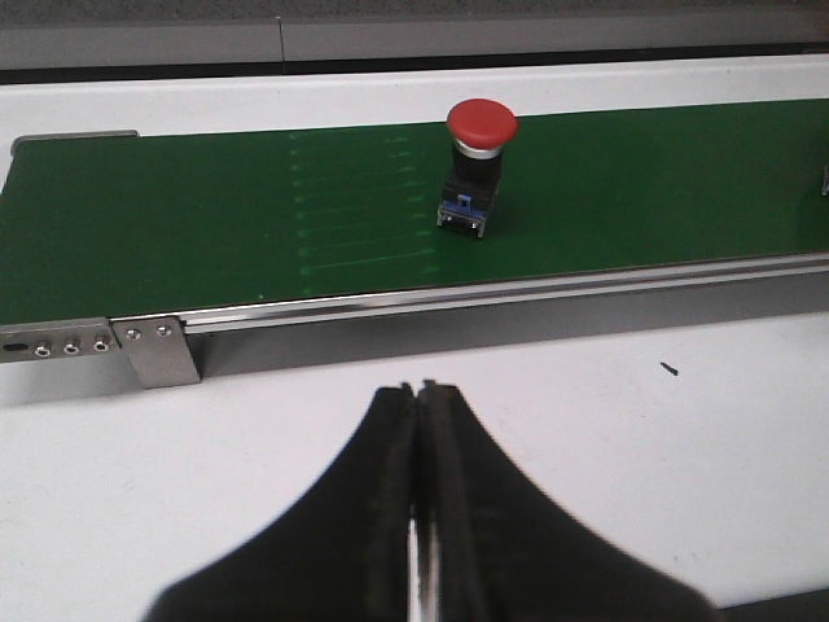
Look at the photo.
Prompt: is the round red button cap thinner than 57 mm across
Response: yes

